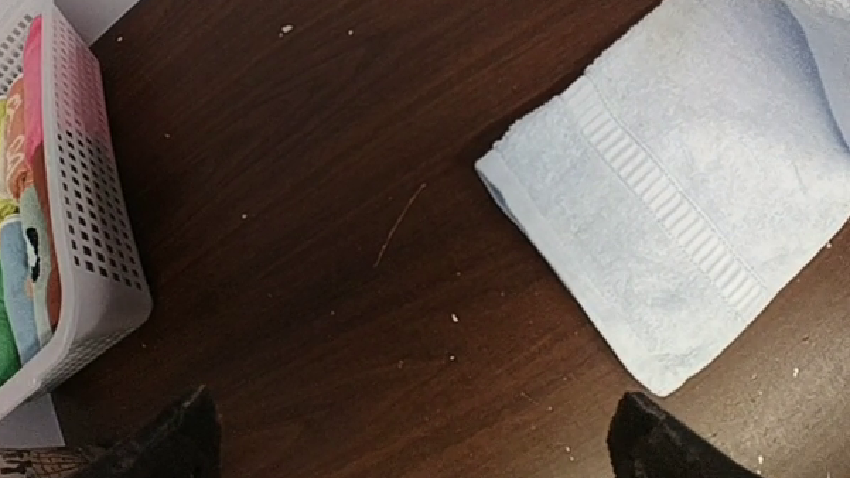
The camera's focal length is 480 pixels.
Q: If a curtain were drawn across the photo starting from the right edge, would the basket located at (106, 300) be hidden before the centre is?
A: no
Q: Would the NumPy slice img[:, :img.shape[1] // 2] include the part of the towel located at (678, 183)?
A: no
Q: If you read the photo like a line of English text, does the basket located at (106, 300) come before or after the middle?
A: before
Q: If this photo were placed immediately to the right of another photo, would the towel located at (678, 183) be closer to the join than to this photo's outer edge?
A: no
